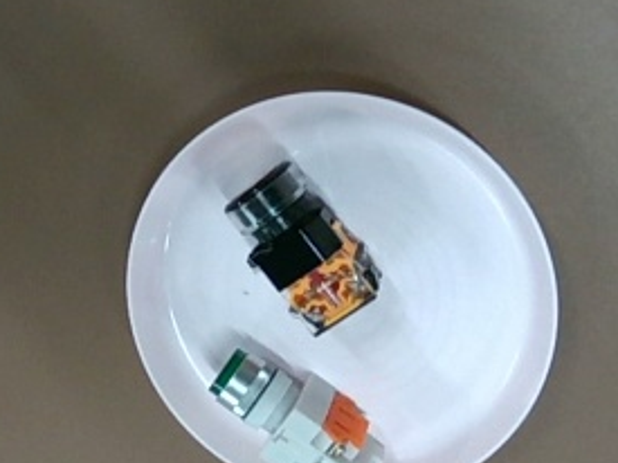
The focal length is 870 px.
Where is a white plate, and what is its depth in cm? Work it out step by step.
Position in the image: (443, 360)
Opposite edges: (129, 296), (556, 296)
Size in pixels = 556 - 129 = 427 px
Actual size ~ 18.5 cm
Distance from the camera = focal length * actual size / size in pixels = 870 * 18.5 / 427 = 37.7 cm
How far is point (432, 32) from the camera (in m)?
0.348
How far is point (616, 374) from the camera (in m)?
0.368
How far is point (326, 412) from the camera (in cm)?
37.9
